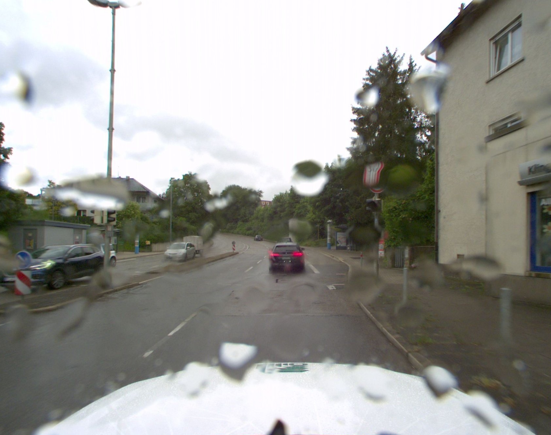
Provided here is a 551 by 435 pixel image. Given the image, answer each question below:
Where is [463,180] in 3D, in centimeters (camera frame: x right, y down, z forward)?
(681, -129, 1155)

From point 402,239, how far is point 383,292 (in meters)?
7.95

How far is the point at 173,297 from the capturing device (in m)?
9.12

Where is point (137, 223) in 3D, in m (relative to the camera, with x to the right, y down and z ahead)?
(-19.11, 0.94, 43.63)

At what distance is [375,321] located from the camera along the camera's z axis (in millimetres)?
5791

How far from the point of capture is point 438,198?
42.1 ft

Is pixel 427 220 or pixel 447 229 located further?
pixel 427 220

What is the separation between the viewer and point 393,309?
6.39 meters

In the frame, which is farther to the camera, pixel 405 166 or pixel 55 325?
pixel 405 166

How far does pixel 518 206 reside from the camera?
701 centimetres

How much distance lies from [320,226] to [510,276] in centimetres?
4771

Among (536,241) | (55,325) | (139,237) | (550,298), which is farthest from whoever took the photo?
(139,237)

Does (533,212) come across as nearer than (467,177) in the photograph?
Yes

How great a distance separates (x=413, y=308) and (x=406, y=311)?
247 millimetres

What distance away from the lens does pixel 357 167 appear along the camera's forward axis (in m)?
10.8

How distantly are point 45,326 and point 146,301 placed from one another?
7.70 ft

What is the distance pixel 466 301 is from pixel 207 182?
60231mm

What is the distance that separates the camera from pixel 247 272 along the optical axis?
1657 centimetres

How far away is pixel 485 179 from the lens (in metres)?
7.95

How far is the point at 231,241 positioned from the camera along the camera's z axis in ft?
122

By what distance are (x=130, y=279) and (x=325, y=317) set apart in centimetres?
1104

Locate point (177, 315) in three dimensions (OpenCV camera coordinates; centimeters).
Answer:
(-213, 213, 672)

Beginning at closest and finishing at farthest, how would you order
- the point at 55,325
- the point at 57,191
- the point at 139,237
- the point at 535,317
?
the point at 535,317, the point at 55,325, the point at 139,237, the point at 57,191
